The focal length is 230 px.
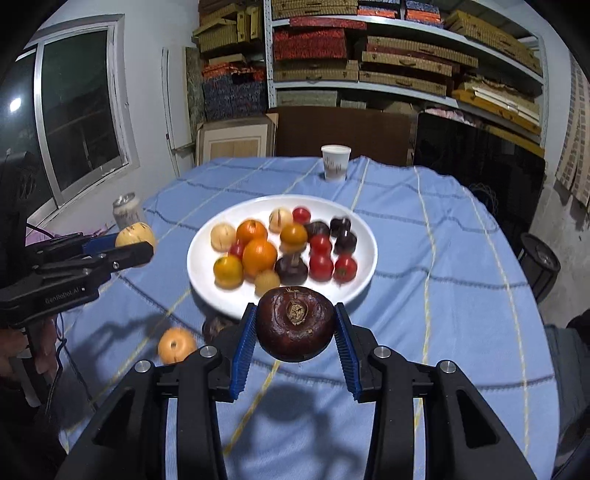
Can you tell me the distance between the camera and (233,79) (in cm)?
129.5

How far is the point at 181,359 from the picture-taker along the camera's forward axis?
18.2 cm

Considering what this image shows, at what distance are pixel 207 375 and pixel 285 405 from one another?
0.484 ft

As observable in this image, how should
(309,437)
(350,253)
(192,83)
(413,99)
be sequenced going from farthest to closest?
(192,83) > (413,99) > (350,253) > (309,437)

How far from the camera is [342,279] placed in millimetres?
276

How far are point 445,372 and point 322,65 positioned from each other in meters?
1.492

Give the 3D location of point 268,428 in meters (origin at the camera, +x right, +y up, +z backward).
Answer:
(-0.024, -0.153, -0.152)

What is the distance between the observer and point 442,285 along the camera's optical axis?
0.270 meters

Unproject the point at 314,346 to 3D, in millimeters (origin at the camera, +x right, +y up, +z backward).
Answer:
(9, -45, -102)

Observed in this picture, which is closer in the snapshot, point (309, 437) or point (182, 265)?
point (309, 437)

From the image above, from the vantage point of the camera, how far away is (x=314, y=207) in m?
0.387

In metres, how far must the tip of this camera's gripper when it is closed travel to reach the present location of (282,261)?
0.151

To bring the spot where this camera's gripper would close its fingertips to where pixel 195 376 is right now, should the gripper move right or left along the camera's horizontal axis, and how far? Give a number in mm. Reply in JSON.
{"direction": "left", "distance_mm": 32}

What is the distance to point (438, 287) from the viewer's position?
26.9 cm

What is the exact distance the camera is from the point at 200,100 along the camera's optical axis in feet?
4.574

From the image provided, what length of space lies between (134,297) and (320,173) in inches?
21.02

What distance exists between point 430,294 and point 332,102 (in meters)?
1.353

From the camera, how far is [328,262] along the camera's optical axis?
0.274m

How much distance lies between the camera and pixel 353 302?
26.3cm

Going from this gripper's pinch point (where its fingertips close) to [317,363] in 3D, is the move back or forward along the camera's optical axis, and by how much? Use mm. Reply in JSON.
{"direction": "forward", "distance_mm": 74}

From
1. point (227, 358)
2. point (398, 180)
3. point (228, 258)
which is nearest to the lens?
point (227, 358)

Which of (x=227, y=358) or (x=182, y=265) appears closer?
(x=227, y=358)

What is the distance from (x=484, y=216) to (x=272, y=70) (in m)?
1.429

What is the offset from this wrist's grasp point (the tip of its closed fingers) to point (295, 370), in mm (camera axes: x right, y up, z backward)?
(-2, -79, -70)

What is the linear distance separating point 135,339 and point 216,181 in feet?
1.582

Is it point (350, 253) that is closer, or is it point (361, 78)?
point (350, 253)

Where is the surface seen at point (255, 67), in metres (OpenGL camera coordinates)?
(-0.370, 1.653, -1.517)
